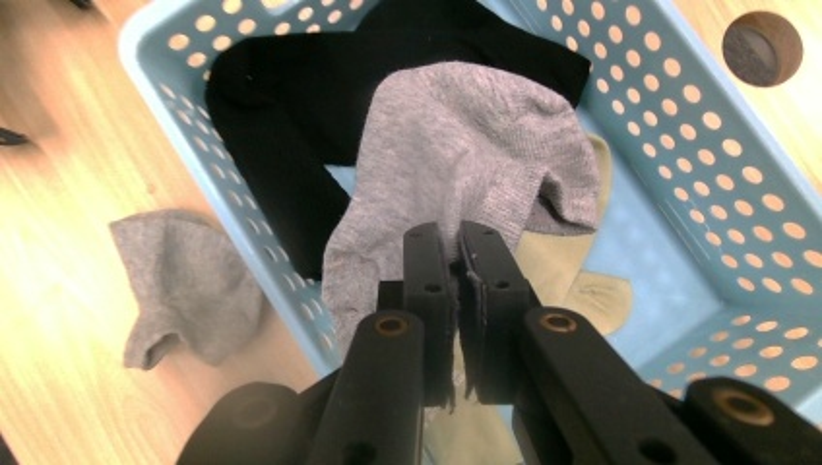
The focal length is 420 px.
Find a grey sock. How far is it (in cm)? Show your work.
Pixel: (200, 299)
Edges: (182, 211), (197, 354)
Span in the image = sqrt((197 - 182)**2 + (354 - 211)**2) = 144 px
Actual span ~ 8.2 cm
Depth = focal length * actual span / span in the image = 420 * 8.2 / 144 = 23.9 cm
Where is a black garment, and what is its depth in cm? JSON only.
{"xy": [291, 84], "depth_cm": 25.0}
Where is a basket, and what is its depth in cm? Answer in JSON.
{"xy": [708, 237], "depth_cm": 23.6}
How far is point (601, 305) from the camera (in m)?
0.24
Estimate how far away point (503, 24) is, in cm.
25.0
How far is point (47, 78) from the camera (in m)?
0.26
